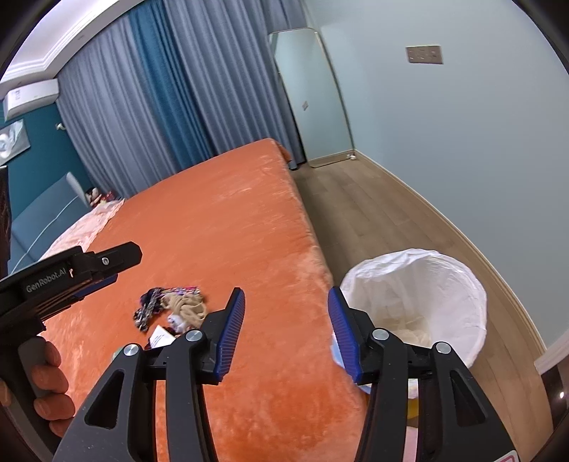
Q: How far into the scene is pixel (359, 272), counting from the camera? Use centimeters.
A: 35.3 cm or so.
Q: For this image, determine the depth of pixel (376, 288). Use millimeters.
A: That's 378 mm.
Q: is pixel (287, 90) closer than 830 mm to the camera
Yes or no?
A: No
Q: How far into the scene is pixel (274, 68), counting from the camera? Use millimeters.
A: It's 1570 mm away.
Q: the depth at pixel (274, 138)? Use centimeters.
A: It's about 195.3 cm away.
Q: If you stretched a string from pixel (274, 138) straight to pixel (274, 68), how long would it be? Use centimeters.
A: The distance is about 70.9 cm.
